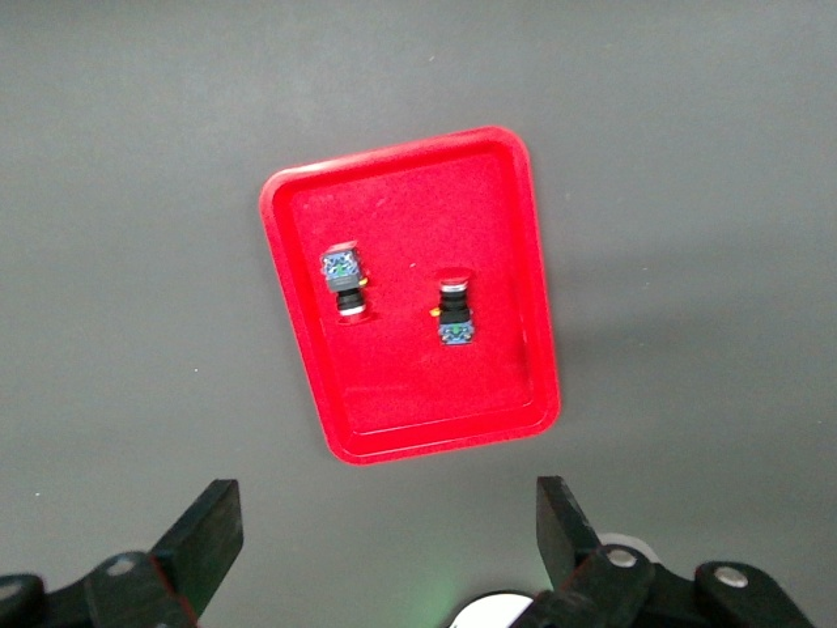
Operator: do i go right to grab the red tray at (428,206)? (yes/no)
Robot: yes
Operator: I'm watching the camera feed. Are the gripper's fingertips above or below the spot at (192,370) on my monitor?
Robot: below
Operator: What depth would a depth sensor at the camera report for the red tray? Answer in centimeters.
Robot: 52.2 cm
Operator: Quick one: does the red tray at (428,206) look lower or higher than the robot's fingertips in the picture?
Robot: higher
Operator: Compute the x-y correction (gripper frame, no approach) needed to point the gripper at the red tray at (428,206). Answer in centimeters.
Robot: right: 1.6 cm, up: 14.7 cm
